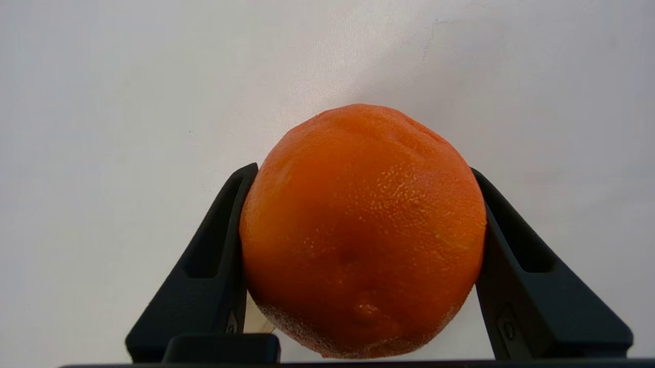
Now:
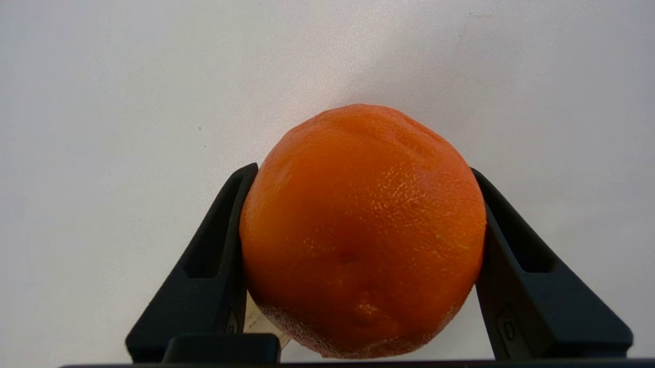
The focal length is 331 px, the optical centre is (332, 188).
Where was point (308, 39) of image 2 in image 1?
[284, 45]
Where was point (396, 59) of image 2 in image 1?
[366, 62]
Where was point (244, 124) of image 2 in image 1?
[228, 125]
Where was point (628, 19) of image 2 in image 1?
[578, 21]
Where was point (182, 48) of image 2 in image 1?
[170, 56]
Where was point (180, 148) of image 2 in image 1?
[170, 148]
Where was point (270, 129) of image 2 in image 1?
[252, 128]
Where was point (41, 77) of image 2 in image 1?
[40, 85]
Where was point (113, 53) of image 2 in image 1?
[106, 61]
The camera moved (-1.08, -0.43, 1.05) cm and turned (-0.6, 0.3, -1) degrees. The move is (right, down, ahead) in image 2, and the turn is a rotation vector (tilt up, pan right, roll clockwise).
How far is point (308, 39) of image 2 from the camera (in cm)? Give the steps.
In image 1: (284, 45)
Lens distortion: small
Without the rotation = (284, 45) rotated by (0.6, -0.3, 1) degrees = (285, 40)
Disparity in x = 285 - 308 = -23 px
Pixels from centre = 285 - 332 = -47 px
Depth = (focal length * move right - pixels from centre * move ahead) / disparity = (331 * (-1.08) - (-47) * 1.05) / (-23) = (-357.48 - (-49.35)) / (-23) = -308.13 / (-23) = 13.4 cm
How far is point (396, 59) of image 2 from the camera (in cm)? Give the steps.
In image 1: (366, 62)
Lens distortion: small
Without the rotation = (366, 62) rotated by (0.6, -0.3, 1) degrees = (367, 59)
Disparity in x = 367 - 396 = -29 px
Pixels from centre = 367 - 332 = 35 px
Depth = (focal length * move right - pixels from centre * move ahead) / disparity = (331 * (-1.08) - 35 * 1.05) / (-29) = (-357.48 - 36.75) / (-29) = -394.23 / (-29) = 13.6 cm
